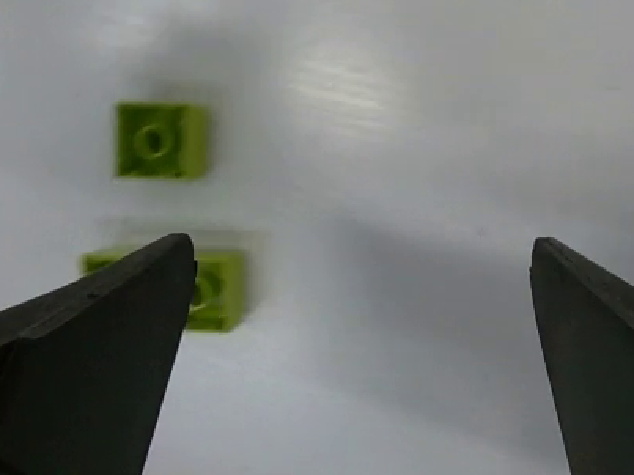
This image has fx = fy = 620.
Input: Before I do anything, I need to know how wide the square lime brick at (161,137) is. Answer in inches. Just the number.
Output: 1.4
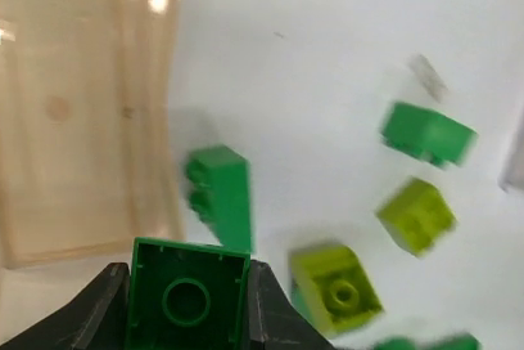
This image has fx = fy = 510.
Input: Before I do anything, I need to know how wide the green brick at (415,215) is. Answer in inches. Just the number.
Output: 1.3
